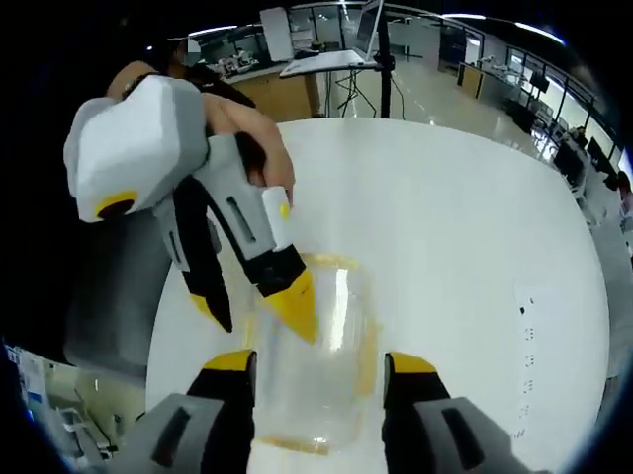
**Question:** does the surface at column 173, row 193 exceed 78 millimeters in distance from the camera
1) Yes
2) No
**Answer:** 1

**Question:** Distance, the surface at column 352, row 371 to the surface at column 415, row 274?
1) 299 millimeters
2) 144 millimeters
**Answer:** 2

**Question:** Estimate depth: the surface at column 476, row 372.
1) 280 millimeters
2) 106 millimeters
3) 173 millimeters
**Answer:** 3

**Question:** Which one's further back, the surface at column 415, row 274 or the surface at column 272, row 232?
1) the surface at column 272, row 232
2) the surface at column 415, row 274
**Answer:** 2

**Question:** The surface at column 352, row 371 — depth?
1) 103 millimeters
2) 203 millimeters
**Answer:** 2

